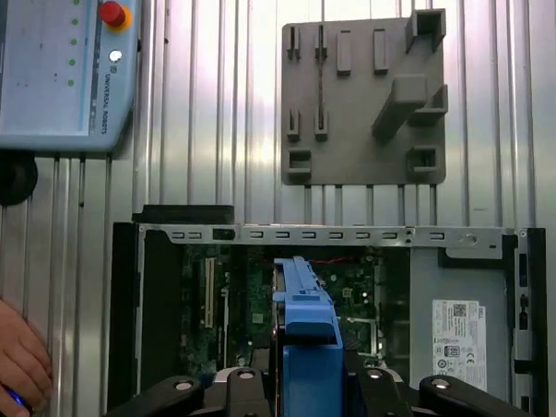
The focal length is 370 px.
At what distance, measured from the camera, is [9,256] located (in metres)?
0.523

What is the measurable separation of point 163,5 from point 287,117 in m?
0.256

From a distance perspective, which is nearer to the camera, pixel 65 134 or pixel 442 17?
pixel 442 17

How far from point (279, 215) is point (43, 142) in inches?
13.18

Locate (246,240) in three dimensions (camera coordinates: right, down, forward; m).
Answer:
(-0.026, 0.027, 0.310)

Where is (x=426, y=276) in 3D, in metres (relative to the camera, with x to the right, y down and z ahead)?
(0.126, 0.057, 0.308)

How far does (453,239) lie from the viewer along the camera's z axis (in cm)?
29.4

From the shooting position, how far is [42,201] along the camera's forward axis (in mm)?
524

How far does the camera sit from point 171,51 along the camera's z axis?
0.516 metres

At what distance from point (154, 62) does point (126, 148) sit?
128 millimetres

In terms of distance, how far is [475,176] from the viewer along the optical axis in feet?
1.511

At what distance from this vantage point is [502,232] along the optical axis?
29.1 centimetres

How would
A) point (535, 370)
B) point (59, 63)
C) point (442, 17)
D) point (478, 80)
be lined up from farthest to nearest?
point (59, 63), point (478, 80), point (442, 17), point (535, 370)

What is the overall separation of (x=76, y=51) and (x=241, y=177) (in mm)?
283

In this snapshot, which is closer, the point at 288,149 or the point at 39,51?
the point at 288,149

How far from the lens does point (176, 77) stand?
0.513 m

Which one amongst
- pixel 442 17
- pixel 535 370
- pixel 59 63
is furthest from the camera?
pixel 59 63

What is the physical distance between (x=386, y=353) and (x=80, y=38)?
0.560m

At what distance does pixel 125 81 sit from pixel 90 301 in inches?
11.92

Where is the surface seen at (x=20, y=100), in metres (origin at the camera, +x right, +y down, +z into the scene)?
(-0.358, -0.151, 0.505)

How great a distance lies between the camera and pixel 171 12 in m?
0.520

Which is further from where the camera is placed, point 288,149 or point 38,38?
point 38,38

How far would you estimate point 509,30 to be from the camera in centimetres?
47.0
